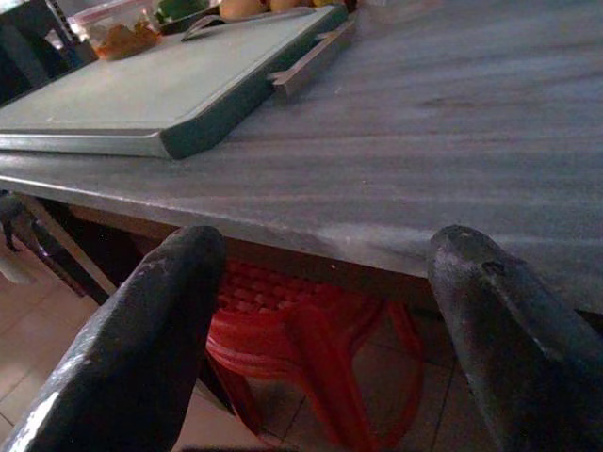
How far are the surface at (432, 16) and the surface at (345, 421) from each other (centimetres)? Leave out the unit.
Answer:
60.4
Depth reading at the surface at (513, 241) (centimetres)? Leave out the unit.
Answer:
13.6
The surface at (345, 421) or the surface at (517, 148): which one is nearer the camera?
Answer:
surface at (517, 148)
